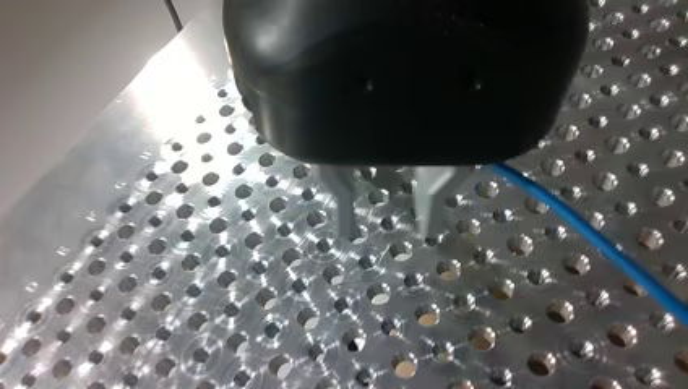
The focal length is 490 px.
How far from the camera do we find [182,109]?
268 mm

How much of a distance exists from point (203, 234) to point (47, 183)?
101mm

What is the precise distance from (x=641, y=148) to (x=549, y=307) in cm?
8.1

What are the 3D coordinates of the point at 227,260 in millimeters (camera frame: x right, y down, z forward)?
(-52, 21, 209)

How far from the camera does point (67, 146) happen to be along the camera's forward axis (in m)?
0.270

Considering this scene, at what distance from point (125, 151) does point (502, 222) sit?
7.54 inches

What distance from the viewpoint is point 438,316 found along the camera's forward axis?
17.8 cm

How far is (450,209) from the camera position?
0.202 m

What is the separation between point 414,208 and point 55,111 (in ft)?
0.737

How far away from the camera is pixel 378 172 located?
0.219 metres

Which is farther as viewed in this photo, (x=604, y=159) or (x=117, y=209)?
(x=117, y=209)

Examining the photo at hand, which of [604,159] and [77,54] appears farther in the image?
[77,54]

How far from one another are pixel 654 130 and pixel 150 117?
244 mm

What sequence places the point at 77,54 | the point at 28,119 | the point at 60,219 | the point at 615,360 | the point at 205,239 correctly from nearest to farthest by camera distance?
the point at 615,360 → the point at 205,239 → the point at 60,219 → the point at 28,119 → the point at 77,54

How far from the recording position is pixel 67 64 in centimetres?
31.5

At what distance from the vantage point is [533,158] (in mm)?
207

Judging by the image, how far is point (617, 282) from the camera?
0.566 ft

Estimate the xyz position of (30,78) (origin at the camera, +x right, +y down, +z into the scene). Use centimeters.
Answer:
(-20.3, -8.4, 31.4)

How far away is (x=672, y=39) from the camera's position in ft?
0.754

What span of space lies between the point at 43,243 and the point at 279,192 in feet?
0.382

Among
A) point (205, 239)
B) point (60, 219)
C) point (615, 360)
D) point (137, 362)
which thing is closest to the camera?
point (615, 360)

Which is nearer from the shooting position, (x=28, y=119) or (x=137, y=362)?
(x=137, y=362)

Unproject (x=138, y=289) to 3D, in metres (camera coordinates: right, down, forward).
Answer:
(-0.090, 0.034, 0.210)
